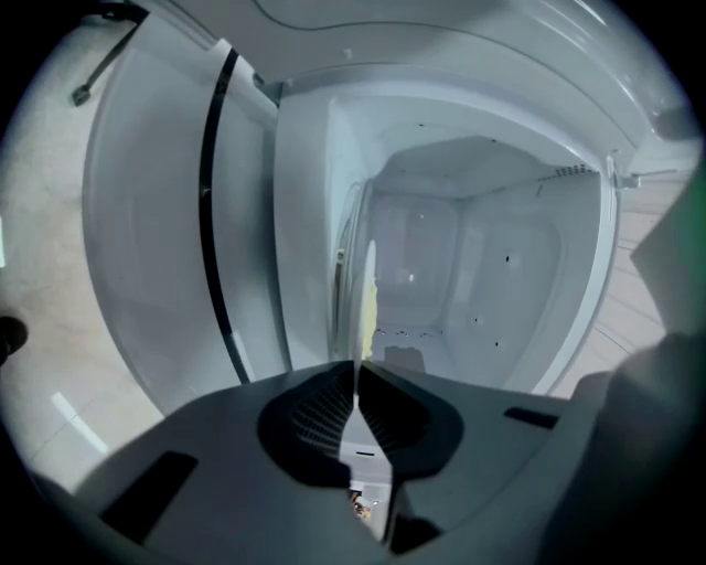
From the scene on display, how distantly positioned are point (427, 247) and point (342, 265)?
23.5cm

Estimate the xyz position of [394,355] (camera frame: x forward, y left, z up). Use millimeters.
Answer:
(258, -64, -128)

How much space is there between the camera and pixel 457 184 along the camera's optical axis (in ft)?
0.627

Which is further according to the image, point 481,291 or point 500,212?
point 481,291

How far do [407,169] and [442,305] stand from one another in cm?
26.0

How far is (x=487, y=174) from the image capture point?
5.24 inches

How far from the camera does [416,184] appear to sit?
22.4cm

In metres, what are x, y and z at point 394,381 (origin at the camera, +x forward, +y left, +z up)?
(0.072, -0.019, -0.050)

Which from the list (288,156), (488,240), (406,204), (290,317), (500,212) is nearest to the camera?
(288,156)

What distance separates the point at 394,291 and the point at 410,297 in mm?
36

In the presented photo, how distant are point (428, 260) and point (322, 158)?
0.920ft

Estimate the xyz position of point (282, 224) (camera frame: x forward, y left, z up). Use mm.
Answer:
(72, 34, 26)

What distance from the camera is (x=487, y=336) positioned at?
192 mm

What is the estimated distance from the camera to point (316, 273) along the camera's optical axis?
0.078 metres

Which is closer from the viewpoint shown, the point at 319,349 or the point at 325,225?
the point at 325,225

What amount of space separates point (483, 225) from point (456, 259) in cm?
8.4

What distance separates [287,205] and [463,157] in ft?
0.542

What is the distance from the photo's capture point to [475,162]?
120 mm

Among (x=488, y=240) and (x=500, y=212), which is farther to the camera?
(x=488, y=240)

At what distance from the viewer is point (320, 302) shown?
0.273ft

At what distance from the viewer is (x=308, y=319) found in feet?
0.286

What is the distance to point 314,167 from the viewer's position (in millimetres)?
62

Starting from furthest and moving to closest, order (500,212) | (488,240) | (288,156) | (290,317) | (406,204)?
(406,204)
(488,240)
(500,212)
(290,317)
(288,156)
